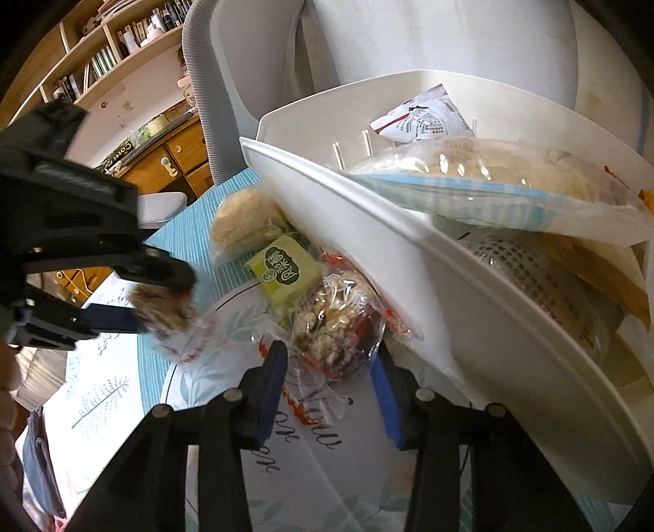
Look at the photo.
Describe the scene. Black gripper jaws reach over a table with a blue and white leaf-patterned covering, where several small wrapped items lie beside a tilted white basket. The basket holds more packets in plastic wrapping. Behind the table are a grey chair, wooden drawers and shelves of books.
Could you tell me how far apart the white basket @ (368,229) and the green packet @ (286,270) really are? Round it. It comes to 9 centimetres.
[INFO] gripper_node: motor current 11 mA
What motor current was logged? 11 mA
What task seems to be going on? The gripper seems to be moving wrapped food items between the table and the white basket.
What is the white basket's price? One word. Unknown
Point (344,188) further away than the green packet @ (286,270)? Answer yes or no. no
the pale wrapped cake @ (245,225) vs the white basket @ (368,229), which is further away It would be the pale wrapped cake.
